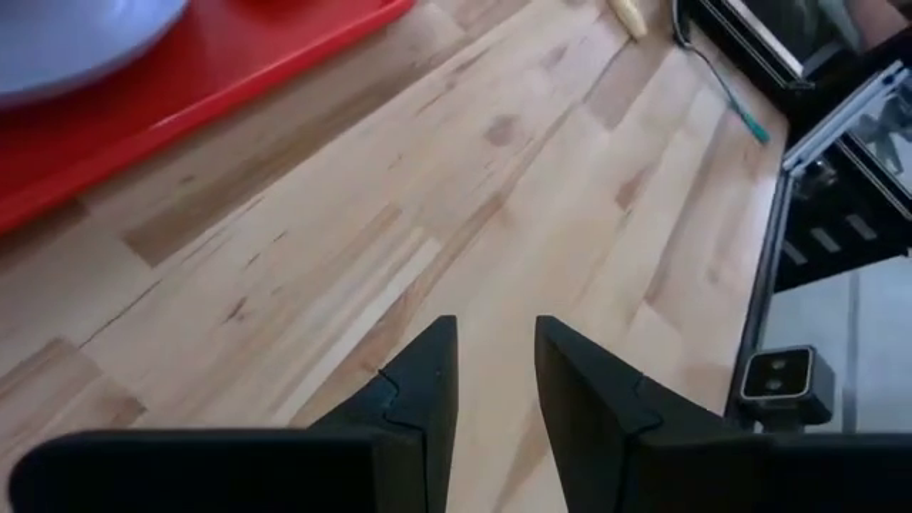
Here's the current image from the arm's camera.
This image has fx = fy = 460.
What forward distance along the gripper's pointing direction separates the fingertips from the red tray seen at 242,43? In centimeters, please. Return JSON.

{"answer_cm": 19.1}

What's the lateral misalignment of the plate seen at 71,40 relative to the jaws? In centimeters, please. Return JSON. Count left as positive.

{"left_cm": 19.0}

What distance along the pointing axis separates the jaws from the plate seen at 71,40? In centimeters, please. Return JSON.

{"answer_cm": 13.7}

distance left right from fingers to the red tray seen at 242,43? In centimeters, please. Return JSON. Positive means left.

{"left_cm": 13.4}

